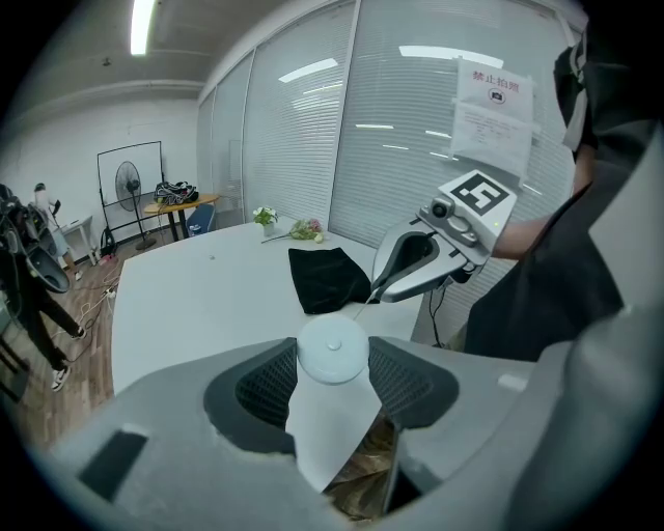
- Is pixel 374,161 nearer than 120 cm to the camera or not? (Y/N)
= Y
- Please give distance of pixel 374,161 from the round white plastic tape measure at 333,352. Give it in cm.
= 81.3
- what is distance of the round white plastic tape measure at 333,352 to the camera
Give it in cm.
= 10.9
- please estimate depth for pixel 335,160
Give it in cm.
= 75.8
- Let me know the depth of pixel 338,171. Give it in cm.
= 79.1
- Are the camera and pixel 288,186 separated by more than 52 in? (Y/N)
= N
